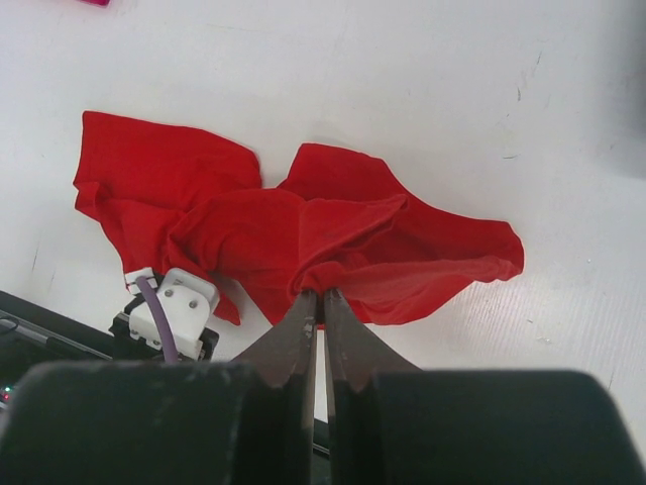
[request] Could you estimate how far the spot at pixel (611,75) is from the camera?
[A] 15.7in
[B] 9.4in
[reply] A
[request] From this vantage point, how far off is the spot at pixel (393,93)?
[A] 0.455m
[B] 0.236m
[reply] A
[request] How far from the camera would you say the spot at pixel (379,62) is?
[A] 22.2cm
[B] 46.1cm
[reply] B
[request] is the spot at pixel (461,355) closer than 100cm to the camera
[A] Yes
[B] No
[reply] A
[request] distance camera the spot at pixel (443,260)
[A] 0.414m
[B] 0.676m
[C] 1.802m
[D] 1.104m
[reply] A
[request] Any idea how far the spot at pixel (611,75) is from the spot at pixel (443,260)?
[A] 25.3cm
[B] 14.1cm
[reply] A
